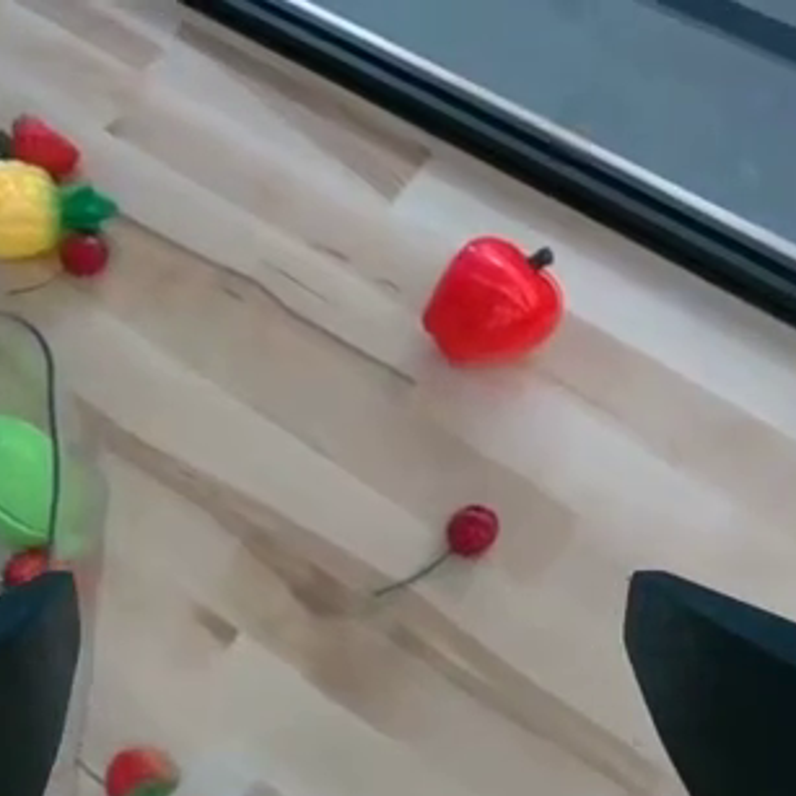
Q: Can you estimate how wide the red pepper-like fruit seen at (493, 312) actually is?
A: Around 0.058 metres.
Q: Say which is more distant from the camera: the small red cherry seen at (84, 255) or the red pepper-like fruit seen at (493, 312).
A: The small red cherry.
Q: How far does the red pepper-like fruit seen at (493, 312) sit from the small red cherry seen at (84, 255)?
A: Around 0.209 metres.
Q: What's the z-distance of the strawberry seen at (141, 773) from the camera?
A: Around 0.346 metres.
